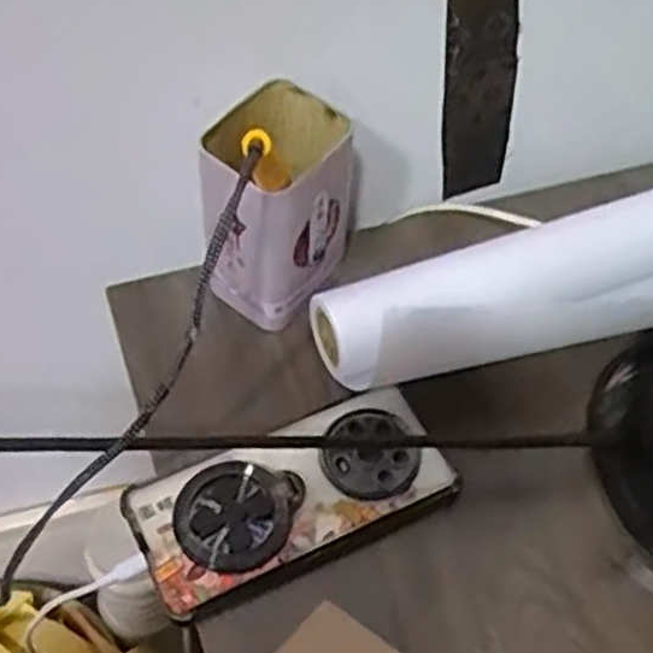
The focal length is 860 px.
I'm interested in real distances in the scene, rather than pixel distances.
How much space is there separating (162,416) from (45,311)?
15.8 cm

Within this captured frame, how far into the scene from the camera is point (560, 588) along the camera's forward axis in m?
0.428

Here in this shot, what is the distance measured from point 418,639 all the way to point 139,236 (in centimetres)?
30.5

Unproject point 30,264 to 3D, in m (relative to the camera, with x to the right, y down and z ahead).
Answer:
(-0.179, -0.037, 0.528)

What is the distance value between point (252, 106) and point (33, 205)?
0.134 m

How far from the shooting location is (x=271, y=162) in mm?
501

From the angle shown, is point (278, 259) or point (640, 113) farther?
point (640, 113)

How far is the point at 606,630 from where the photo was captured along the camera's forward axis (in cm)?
41.5

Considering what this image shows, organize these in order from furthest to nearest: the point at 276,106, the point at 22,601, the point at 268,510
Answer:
1. the point at 22,601
2. the point at 276,106
3. the point at 268,510

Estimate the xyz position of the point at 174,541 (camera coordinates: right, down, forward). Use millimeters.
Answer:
(-77, 108, 425)

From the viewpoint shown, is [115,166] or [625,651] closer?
[625,651]

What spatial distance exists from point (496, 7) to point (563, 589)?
316 millimetres

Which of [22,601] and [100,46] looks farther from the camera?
[22,601]

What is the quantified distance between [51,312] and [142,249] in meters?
0.075

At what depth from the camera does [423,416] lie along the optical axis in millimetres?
481

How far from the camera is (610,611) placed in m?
0.422

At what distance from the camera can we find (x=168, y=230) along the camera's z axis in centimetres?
56.8

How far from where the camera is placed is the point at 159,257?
22.84 inches

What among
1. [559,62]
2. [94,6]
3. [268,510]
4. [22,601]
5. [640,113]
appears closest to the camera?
[94,6]

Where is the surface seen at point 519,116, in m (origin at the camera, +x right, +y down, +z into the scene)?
(0.124, -0.133, 0.563)

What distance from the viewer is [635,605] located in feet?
1.389

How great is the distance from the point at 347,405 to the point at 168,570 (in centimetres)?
13.1

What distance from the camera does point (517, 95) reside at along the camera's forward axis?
1.799 feet
